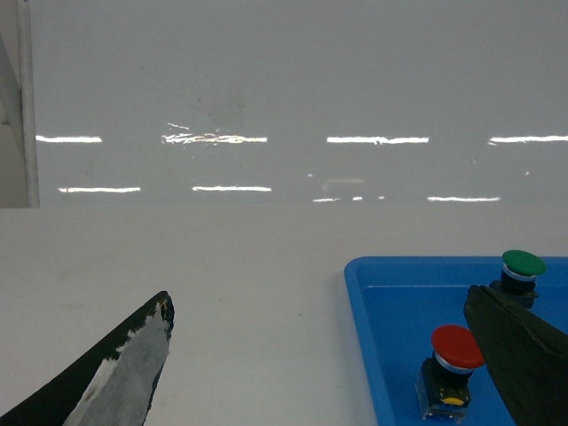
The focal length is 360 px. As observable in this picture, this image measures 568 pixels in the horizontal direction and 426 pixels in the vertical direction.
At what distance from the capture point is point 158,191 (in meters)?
0.632

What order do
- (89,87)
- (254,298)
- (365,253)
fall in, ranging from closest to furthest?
(254,298)
(365,253)
(89,87)

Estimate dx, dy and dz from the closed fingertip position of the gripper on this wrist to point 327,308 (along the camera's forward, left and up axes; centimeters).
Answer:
(30.5, -3.1, -7.4)

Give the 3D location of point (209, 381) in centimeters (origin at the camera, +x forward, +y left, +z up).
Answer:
(32.7, 7.5, -14.4)

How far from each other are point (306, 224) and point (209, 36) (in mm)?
351

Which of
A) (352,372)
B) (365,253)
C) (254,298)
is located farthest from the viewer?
(365,253)

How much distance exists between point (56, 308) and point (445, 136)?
2.098 ft

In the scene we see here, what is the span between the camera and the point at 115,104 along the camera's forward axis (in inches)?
23.97

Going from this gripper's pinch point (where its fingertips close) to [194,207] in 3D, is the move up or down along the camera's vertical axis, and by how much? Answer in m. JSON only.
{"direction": "up", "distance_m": 0.050}

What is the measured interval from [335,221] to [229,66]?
0.318m

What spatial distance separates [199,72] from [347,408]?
55.1 cm

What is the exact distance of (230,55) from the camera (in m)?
0.603

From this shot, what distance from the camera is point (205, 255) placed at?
0.498m

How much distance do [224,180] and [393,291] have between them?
1.160 ft

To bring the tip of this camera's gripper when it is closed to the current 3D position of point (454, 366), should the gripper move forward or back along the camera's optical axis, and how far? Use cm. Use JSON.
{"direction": "forward", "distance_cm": 15.0}

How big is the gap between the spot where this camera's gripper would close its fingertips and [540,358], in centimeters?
5.1

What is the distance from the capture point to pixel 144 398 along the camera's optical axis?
8.6 centimetres

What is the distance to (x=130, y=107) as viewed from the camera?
24.05 inches

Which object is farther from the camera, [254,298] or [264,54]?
[264,54]

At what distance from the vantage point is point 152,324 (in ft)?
0.285

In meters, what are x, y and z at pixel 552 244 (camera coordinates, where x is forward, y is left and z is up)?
(0.527, -0.381, -0.031)

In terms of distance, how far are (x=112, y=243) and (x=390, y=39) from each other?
558mm

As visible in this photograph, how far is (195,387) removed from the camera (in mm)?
321

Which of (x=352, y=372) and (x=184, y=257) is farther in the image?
(x=184, y=257)

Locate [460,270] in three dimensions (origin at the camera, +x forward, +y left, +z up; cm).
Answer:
(43.2, -20.1, -5.7)

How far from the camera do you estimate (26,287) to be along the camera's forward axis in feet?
1.418
